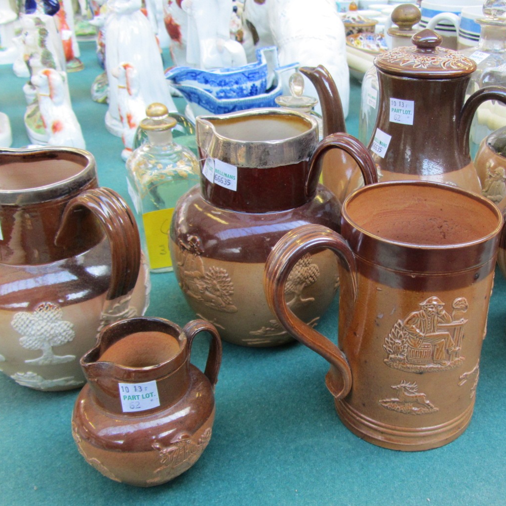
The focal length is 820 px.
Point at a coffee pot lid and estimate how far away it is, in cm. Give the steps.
Position in the image: (425, 59)
Endpoints: (375, 57), (475, 63)
Size in pixels = √((475 - 375)² + (63 - 57)²) = 100 px
True size ≈ 7.7 cm
Depth = focal length · true size / size in pixels = 820 · 7.7 / 100 = 63.1 cm
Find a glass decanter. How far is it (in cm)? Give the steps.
Position in the image: (158, 182)
Endpoints: (155, 271), (162, 105)
Size in pixels = √((162 - 155)² + (271 - 105)²) = 166 px
True size ≈ 16.3 cm
Depth = focal length · true size / size in pixels = 820 · 16.3 / 166 = 80.5 cm
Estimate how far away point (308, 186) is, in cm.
64.1
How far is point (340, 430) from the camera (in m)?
0.613
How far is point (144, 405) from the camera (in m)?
0.529
